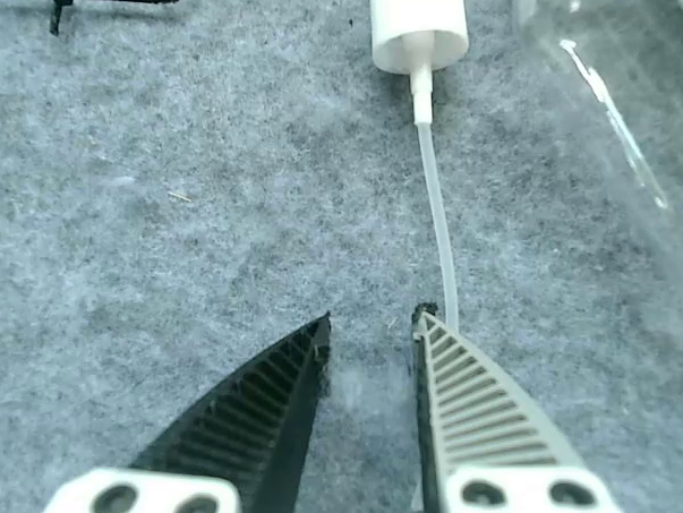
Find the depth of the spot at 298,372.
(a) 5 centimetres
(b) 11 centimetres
(b) 11 centimetres
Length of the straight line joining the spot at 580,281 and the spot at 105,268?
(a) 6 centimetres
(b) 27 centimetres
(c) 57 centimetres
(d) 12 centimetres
(d) 12 centimetres
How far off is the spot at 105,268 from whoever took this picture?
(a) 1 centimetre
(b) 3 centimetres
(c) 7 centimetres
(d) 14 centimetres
(d) 14 centimetres
